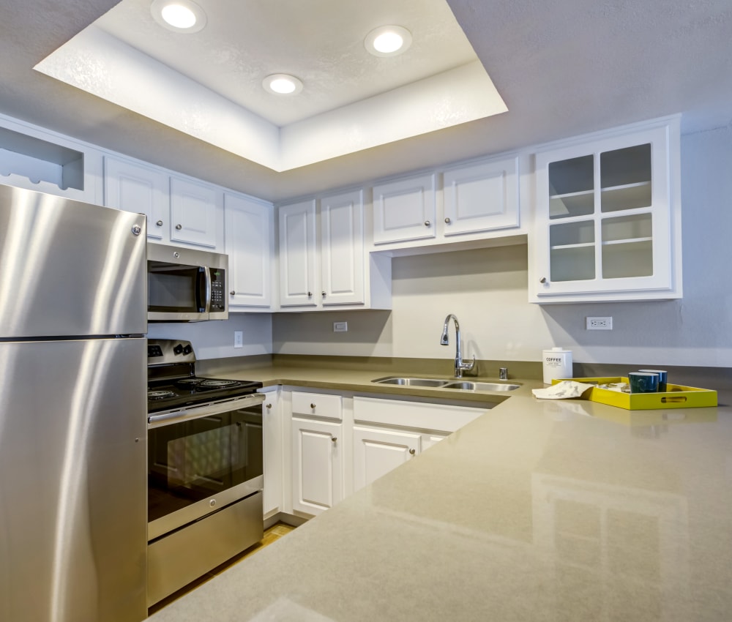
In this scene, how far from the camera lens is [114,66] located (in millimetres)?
1697

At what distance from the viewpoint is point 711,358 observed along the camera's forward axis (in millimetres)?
1983

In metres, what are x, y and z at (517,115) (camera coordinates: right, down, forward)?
(0.63, -0.82, 1.83)

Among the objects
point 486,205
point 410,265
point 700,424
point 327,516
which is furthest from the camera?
point 410,265

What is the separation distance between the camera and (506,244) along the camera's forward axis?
244 centimetres

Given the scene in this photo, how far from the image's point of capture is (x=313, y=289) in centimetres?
288

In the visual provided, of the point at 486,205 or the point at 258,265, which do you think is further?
the point at 258,265

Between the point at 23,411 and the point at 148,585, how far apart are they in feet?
3.00

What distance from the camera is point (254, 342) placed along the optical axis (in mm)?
3262

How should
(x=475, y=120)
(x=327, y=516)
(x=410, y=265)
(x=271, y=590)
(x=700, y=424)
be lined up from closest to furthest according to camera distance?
(x=271, y=590)
(x=327, y=516)
(x=700, y=424)
(x=475, y=120)
(x=410, y=265)

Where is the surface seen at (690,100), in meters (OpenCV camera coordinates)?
(1.29, -0.83, 1.72)

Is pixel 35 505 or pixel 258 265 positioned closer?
pixel 35 505

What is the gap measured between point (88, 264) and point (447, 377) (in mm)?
1876

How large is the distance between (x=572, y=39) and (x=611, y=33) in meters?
0.11

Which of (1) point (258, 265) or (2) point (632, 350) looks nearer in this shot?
(2) point (632, 350)

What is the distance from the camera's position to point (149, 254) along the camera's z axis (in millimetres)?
2115

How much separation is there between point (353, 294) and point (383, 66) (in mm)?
1270

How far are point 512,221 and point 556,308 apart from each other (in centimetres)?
54

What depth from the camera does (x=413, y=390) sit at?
2139mm

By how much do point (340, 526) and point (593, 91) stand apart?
1766 millimetres

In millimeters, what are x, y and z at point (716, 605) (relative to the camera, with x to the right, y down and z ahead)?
(370, 311, 460)

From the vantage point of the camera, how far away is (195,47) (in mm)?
1786

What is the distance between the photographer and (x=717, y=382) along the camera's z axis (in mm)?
1962
